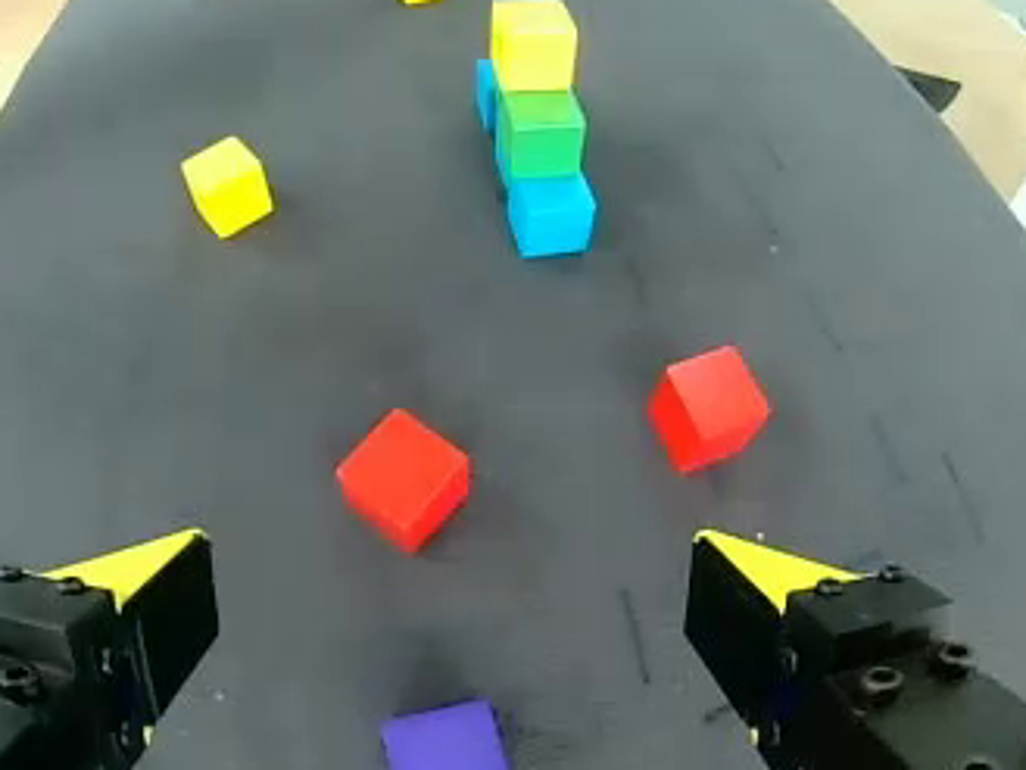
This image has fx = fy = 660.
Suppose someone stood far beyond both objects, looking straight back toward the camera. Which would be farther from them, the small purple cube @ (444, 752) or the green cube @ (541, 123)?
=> the small purple cube
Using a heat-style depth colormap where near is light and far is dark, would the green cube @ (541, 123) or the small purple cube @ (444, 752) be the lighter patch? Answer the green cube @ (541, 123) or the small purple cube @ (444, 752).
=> the small purple cube
